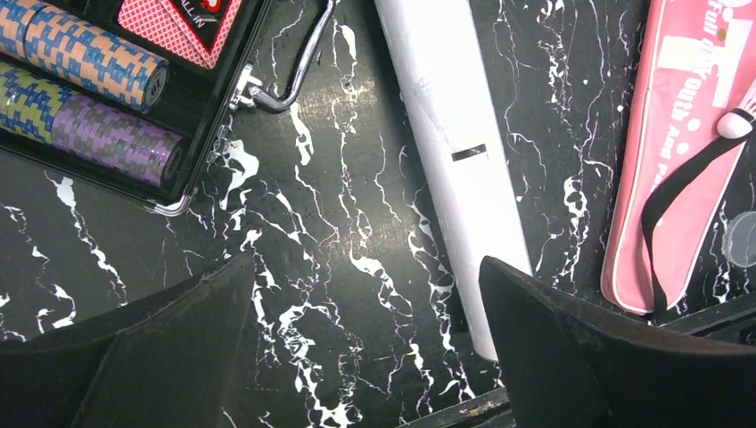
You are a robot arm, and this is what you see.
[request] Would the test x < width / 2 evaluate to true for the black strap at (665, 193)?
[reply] no
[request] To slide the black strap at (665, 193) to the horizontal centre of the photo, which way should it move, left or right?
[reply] left
